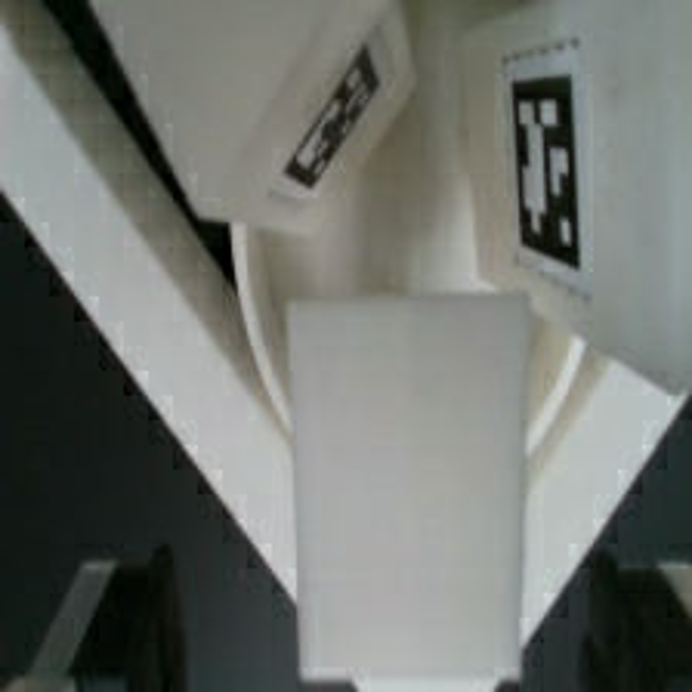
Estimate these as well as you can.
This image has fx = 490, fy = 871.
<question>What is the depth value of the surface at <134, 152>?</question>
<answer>0.151m</answer>
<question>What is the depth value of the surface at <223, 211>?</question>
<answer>0.077m</answer>
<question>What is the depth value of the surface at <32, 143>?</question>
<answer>0.128m</answer>
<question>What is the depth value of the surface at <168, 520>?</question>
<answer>0.177m</answer>
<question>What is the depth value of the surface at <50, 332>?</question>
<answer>0.166m</answer>
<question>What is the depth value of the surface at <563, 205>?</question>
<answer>0.094m</answer>
